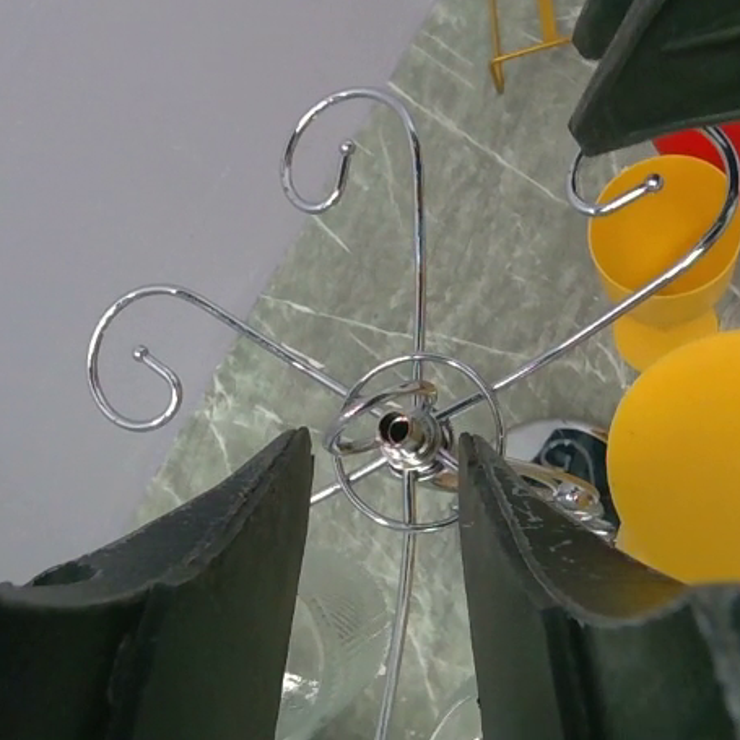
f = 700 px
Along the tool's pointing axis, how far past the tip is the yellow cup @ (x=644, y=236) (mm)?

264 millimeters

Does the end effector have to travel left to line up with the yellow cup @ (x=644, y=236)? (yes/no)

No

